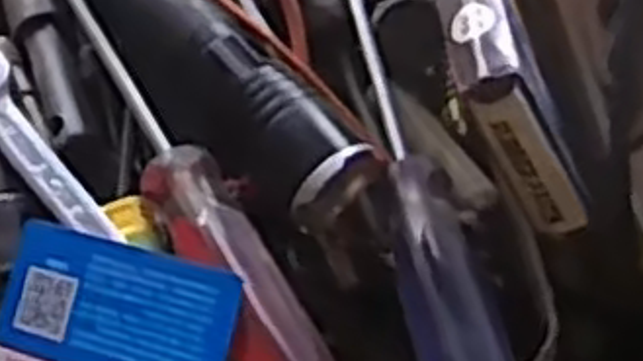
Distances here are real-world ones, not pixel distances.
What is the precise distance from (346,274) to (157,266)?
0.065 metres

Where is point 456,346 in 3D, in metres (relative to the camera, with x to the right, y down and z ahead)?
(0.039, 0.048, 0.361)

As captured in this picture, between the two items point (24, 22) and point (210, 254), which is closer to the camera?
point (210, 254)

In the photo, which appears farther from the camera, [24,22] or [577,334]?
[577,334]

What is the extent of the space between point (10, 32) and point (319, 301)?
0.154 meters

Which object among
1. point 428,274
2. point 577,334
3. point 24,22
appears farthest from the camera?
point 577,334

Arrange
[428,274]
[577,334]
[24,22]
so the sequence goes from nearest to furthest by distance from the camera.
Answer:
1. [428,274]
2. [24,22]
3. [577,334]

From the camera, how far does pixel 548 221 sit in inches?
15.34

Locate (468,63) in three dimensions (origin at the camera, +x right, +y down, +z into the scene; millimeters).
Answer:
(42, -34, 354)

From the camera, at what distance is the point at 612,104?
15.50 inches

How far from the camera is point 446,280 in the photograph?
0.375m

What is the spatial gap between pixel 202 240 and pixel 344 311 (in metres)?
0.059

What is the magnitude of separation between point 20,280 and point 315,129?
109 millimetres

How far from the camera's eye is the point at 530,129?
35.9 cm

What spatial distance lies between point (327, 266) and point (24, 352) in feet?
0.333

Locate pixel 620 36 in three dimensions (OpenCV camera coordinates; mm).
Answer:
(96, -46, 393)

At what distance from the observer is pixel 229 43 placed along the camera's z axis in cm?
41.1

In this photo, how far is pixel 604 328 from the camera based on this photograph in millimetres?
505

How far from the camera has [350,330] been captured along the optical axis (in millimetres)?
413

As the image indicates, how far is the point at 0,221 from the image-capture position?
0.430 metres

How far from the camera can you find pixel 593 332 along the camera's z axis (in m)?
0.508

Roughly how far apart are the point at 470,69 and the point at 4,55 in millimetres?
191
